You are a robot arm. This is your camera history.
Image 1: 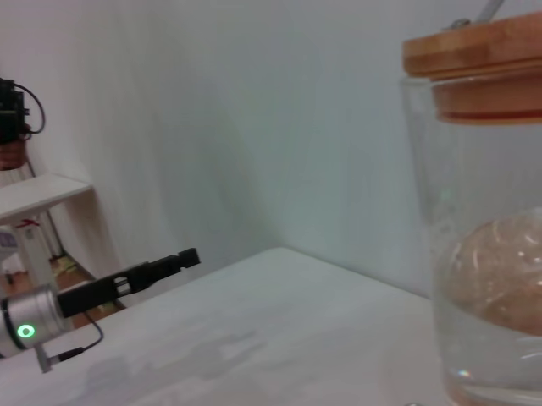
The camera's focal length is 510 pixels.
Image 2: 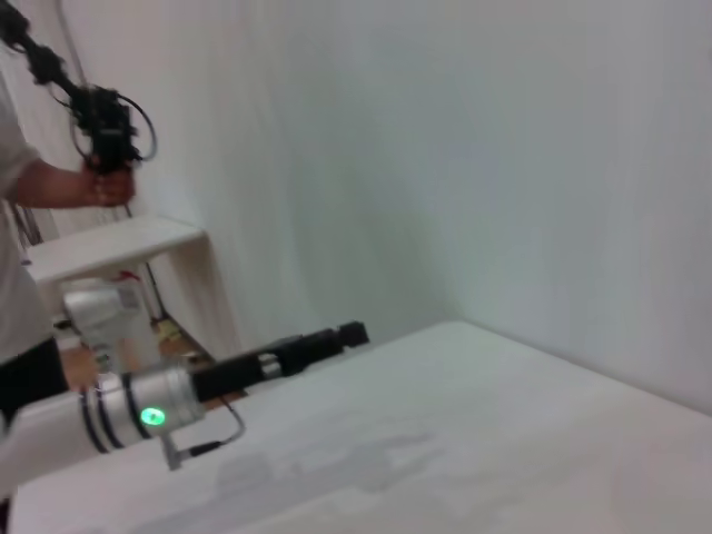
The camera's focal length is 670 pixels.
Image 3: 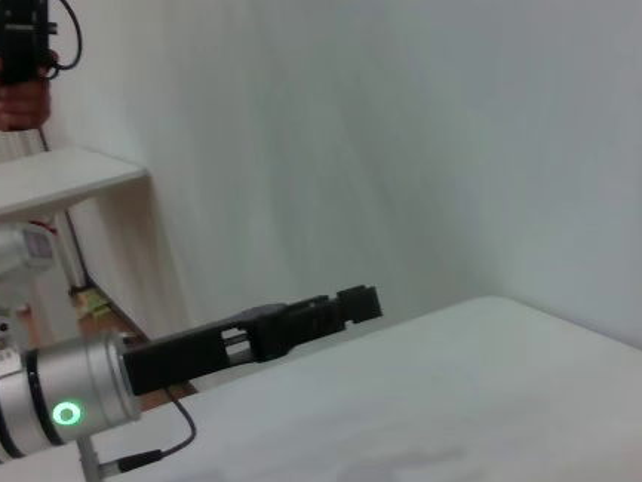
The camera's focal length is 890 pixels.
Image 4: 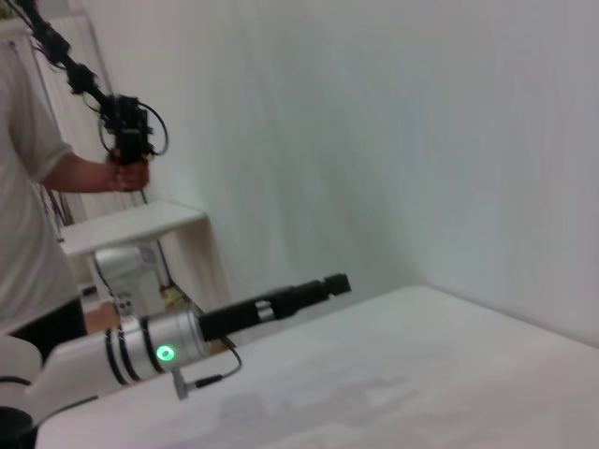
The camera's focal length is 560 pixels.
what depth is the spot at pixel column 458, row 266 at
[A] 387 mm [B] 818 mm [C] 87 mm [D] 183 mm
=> B
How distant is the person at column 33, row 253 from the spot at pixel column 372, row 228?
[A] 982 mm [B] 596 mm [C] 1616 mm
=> B
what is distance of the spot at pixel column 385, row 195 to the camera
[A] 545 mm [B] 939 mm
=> B
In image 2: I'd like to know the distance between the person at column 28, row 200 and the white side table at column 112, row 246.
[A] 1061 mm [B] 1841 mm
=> A
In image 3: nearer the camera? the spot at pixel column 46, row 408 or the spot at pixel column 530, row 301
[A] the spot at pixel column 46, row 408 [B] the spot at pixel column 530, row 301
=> A
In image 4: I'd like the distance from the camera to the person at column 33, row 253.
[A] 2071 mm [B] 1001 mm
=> B
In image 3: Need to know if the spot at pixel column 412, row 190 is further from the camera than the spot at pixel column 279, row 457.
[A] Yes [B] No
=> A
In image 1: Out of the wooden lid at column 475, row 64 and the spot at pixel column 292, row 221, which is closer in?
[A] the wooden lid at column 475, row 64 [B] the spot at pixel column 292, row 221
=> A
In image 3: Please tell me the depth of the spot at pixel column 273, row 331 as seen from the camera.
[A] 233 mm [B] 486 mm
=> B
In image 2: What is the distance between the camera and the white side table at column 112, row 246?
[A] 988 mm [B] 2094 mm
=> B
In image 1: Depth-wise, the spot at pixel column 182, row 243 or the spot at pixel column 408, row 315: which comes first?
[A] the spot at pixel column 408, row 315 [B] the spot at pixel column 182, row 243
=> A
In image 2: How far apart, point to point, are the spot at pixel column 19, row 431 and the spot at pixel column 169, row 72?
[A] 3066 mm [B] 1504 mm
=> B
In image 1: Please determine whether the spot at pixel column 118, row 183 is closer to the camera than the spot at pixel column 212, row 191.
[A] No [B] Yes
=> A
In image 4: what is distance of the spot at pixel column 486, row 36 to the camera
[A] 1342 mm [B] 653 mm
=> B
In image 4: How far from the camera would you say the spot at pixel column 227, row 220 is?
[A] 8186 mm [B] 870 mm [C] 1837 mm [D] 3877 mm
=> C
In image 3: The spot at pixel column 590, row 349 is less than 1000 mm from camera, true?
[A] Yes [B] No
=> A
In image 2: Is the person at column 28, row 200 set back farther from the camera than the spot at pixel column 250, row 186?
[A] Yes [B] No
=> B
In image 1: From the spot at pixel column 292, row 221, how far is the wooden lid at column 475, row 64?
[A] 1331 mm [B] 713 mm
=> B
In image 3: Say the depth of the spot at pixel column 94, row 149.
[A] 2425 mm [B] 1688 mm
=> A
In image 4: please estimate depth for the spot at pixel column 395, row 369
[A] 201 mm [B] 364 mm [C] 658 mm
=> C
